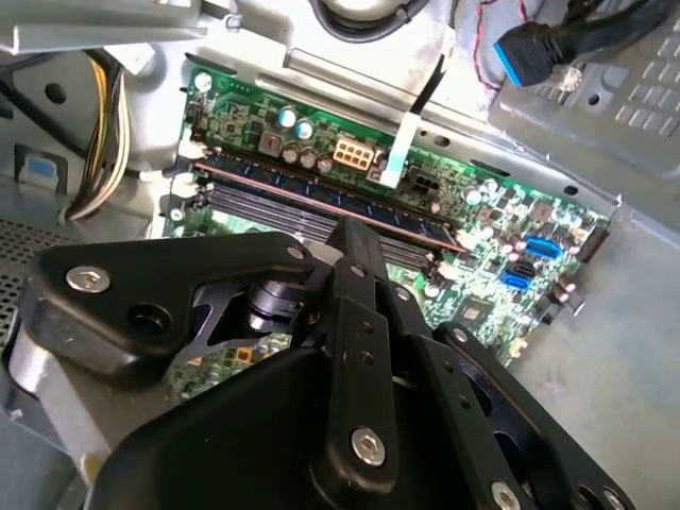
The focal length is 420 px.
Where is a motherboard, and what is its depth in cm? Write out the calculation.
Location: (490, 250)
Edge pixels: (181, 144), (582, 297)
Span in the image = √((582 - 181)² + (297 - 144)²) = 429 px
Actual span ≈ 24.4 cm
Depth = focal length × actual span / span in the image = 420 × 24.4 / 429 = 23.9 cm
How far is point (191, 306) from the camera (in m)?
0.077
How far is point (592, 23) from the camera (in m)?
0.139
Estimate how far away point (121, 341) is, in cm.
6.3
